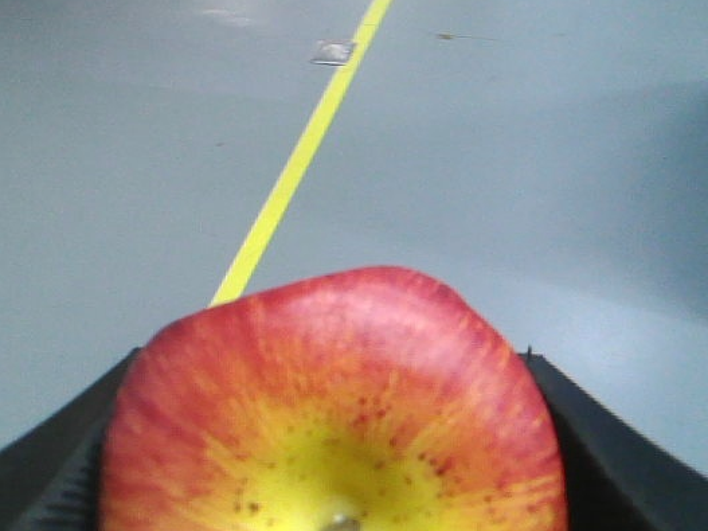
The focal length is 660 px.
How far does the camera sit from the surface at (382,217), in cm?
Roughly 154cm

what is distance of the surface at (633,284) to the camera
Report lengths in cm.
Roughly 135cm

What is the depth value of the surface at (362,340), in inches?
Roughly 4in

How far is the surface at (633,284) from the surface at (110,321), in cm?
Roughly 109cm

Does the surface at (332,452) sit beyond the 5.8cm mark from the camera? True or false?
True

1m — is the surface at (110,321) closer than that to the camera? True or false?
False

